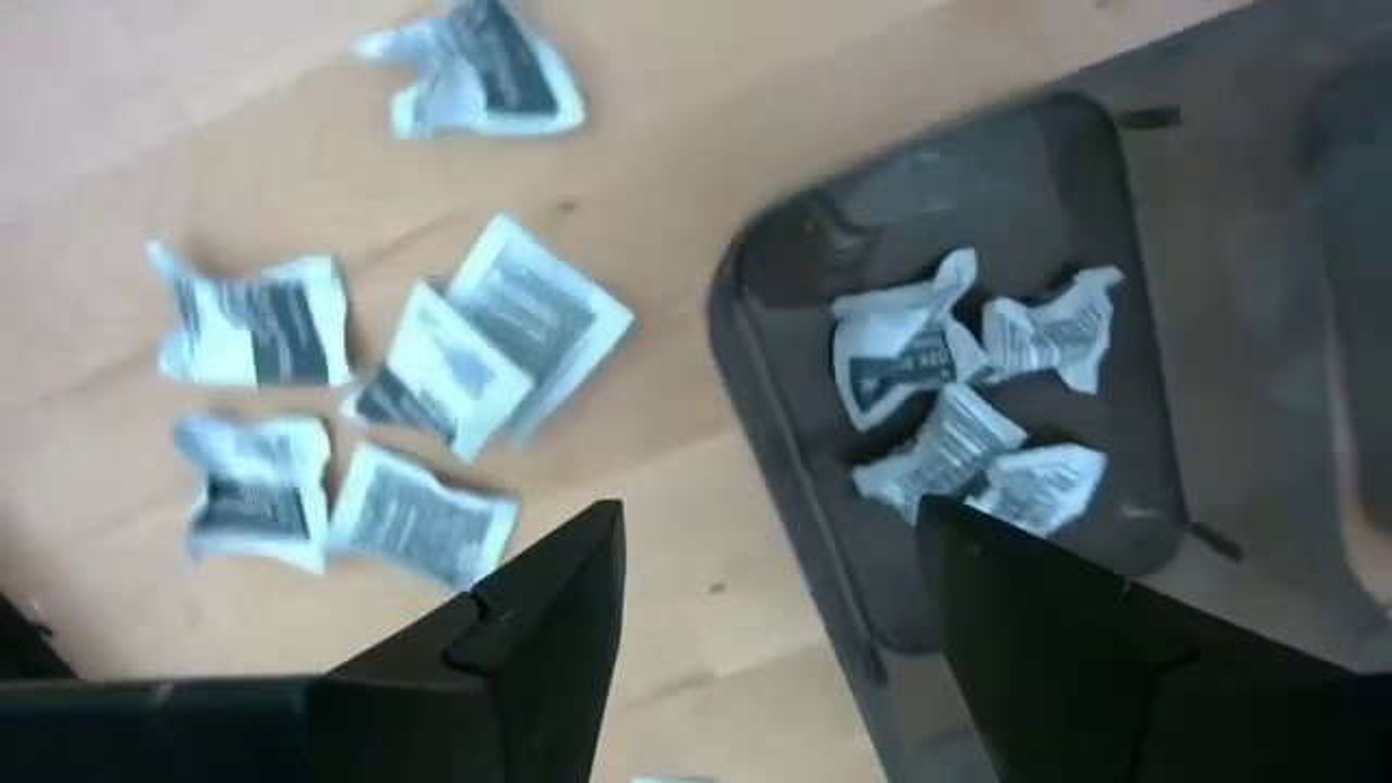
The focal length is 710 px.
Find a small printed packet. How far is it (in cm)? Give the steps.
Pixel: (257, 460)
Endpoints: (201, 494), (325, 494)
Size in pixels = 325 - 201 = 124 px
True size ≈ 3.9 cm
Distance = focal length · true size / size in pixels = 710 · 3.9 / 124 = 22.3 cm
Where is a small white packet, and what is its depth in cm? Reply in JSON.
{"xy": [427, 525], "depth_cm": 23.2}
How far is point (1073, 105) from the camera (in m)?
0.194
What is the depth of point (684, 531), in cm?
23.9
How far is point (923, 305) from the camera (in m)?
0.199
